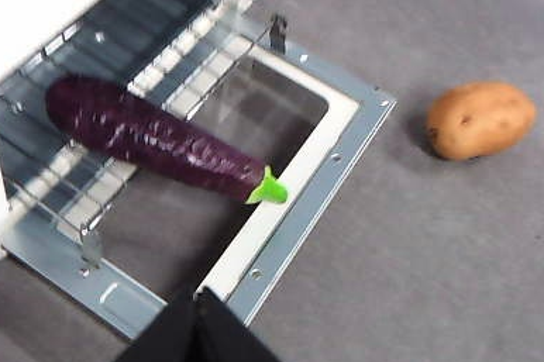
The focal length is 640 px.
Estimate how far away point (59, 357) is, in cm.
42.5
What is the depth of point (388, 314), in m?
0.476
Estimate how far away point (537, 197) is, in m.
0.552
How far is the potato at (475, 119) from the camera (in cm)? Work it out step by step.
True size ~ 9.0 cm
Edge pixels: (428, 131), (534, 105)
Apparent size = sqrt((534 - 428)**2 + (131 - 105)**2) = 109 px
Distance from the camera = focal length * true size / apparent size = 640 * 9.0 / 109 = 52.8 cm
